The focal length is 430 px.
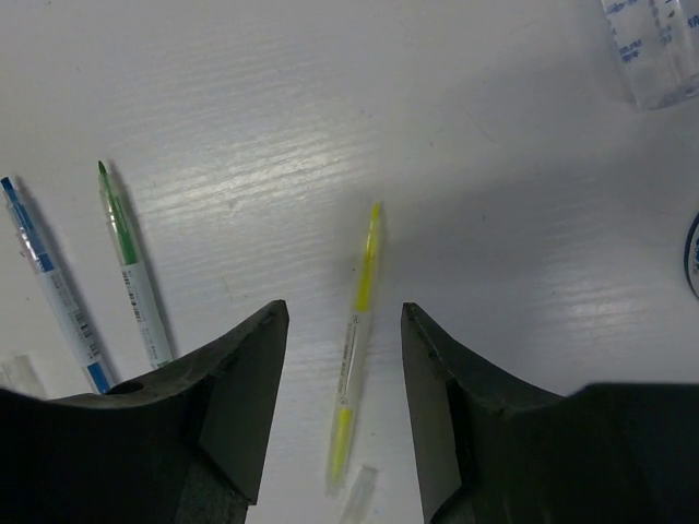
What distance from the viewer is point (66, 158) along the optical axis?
0.615 ft

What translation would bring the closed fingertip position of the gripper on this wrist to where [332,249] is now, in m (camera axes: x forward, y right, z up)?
(0.036, -0.006, 0.023)

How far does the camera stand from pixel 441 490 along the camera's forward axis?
0.079 m

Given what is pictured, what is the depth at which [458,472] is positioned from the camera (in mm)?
65

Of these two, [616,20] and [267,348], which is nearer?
[267,348]

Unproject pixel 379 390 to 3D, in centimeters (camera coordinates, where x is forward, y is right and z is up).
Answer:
(19.9, 1.0, -6.1)

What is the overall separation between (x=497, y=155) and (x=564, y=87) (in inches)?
1.35

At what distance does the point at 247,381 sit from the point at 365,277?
0.091 m

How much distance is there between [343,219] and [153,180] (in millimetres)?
85

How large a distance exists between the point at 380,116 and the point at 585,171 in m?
0.084

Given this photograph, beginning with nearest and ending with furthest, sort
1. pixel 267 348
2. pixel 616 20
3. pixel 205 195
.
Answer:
pixel 267 348, pixel 616 20, pixel 205 195

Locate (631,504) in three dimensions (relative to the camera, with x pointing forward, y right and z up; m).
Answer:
(0.030, 0.019, -0.018)

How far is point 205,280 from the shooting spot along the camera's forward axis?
0.195 m

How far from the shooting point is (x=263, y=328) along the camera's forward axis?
4.62 inches

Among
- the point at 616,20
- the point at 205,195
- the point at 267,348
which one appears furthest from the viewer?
the point at 205,195

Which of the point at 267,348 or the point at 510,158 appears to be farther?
the point at 510,158

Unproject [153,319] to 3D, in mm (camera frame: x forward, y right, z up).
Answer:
(199, -96, -28)

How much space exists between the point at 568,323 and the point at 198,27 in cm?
19.6

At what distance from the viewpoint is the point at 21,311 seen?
0.208 m

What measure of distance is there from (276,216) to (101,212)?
82 mm

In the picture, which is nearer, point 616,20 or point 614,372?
point 616,20

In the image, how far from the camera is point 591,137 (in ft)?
0.540

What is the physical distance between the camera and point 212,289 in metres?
0.195

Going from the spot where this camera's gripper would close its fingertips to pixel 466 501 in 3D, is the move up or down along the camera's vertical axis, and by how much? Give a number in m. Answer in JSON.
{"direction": "down", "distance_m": 0.020}

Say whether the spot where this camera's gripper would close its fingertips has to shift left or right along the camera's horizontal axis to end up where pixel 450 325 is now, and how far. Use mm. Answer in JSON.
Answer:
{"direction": "right", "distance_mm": 46}

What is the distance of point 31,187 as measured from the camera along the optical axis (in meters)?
0.192

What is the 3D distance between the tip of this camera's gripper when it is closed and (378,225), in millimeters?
48
